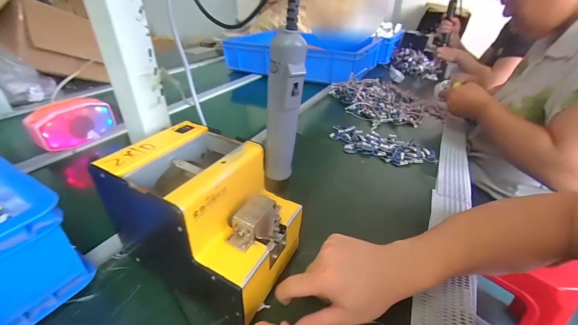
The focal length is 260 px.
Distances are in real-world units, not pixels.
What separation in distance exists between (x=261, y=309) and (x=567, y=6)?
2.542 ft

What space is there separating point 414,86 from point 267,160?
46.76 inches

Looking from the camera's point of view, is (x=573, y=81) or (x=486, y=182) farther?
(x=486, y=182)

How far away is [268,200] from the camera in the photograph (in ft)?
0.936

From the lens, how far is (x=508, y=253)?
0.281 metres

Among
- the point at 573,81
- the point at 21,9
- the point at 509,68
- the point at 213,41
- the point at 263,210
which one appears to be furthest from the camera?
the point at 213,41

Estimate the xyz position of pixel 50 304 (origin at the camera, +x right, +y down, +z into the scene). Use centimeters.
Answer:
(-24.9, 14.9, 27.2)

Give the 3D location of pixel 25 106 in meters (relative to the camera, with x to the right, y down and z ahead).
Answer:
(-0.768, -0.164, 0.759)

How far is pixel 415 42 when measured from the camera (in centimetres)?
135.1

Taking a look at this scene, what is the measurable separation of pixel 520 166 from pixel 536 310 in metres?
0.419

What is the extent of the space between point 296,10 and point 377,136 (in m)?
0.460

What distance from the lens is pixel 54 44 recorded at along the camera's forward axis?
74.8cm

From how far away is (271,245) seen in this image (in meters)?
0.266

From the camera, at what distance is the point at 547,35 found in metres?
0.569

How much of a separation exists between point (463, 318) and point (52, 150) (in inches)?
29.75

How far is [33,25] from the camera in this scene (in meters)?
0.723

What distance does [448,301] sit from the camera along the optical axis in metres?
0.293

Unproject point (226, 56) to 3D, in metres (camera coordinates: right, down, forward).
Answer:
(-0.269, -0.461, 1.125)

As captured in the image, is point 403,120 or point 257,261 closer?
point 257,261

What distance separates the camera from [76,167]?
1.935 feet

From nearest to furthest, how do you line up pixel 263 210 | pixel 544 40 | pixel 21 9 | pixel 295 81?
pixel 295 81 < pixel 263 210 < pixel 544 40 < pixel 21 9

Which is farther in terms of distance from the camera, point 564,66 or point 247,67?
point 247,67

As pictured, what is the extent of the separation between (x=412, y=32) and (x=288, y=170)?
1.503 m
